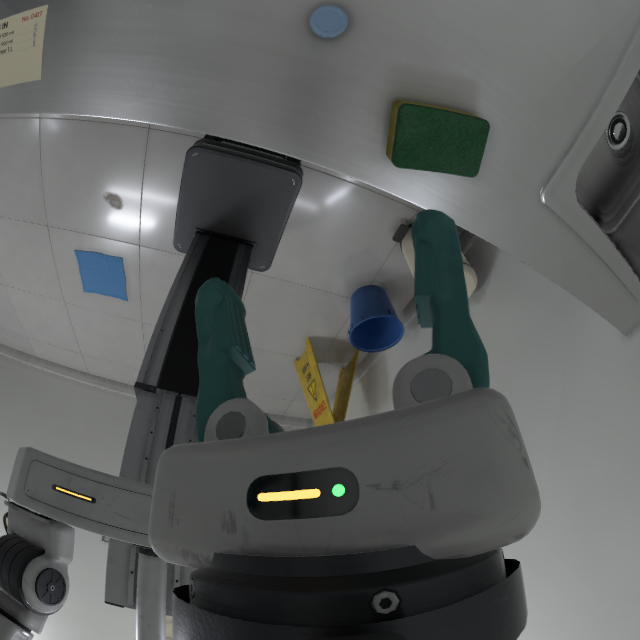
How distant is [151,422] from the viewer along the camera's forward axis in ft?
1.884

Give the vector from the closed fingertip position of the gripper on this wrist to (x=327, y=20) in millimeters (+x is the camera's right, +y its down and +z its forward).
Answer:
(6, -223, 50)

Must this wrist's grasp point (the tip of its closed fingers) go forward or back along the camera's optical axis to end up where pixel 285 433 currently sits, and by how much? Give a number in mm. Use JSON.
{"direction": "back", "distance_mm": 67}

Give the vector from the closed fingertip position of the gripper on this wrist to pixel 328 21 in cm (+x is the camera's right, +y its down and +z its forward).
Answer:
(0.7, -22.3, 5.1)

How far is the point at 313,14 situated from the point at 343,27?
2.7cm

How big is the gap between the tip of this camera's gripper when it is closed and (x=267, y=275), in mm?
1462

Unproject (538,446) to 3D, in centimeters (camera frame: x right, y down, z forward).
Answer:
(71.1, 41.2, 78.0)

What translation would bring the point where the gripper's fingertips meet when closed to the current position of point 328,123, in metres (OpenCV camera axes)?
(0.008, -0.167, 0.138)

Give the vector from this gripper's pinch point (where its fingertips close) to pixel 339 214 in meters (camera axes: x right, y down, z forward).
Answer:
(0.085, -0.441, 1.190)

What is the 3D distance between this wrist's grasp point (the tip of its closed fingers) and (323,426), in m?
0.080

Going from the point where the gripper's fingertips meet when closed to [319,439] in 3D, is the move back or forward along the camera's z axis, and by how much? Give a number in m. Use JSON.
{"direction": "back", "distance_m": 0.072}

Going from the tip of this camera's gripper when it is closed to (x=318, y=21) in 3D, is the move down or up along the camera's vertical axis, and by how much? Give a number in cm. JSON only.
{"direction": "up", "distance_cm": 22.2}

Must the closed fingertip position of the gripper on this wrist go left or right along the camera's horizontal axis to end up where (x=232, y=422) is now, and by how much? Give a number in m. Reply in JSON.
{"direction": "left", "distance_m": 0.023}

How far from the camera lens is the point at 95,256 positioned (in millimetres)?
1347

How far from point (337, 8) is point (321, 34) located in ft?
0.094

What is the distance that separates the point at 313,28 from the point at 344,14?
0.029 meters

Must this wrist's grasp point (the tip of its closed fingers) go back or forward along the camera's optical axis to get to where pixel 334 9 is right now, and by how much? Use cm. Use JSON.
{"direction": "forward", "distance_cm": 4.2}

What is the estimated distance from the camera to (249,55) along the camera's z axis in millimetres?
203

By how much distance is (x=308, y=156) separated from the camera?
0.285 metres

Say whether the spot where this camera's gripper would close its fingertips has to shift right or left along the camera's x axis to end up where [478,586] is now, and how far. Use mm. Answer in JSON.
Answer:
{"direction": "right", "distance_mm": 22}
